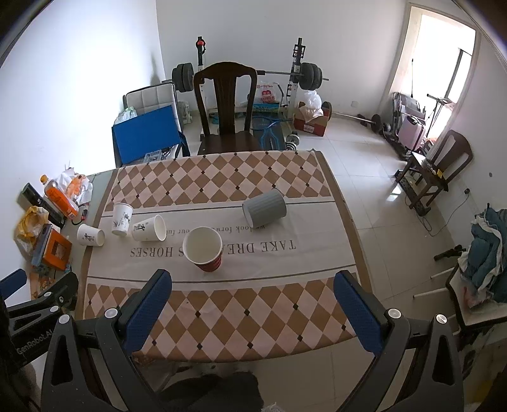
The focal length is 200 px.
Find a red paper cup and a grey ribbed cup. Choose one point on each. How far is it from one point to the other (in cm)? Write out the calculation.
Red paper cup: at (203, 246), depth ≈ 44.0 cm
Grey ribbed cup: at (263, 209), depth ≈ 51.1 cm
Gap in the image plane ≈ 16.7 cm
Depth gap = 51.1 − 44.0 = 7.1 cm
Distance = √(gap in the image plane² + depth gap²) = √(16.7² + 7.1²) = 18.1 cm
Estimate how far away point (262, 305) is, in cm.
44.6
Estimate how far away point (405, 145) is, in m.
1.956
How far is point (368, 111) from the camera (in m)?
2.292
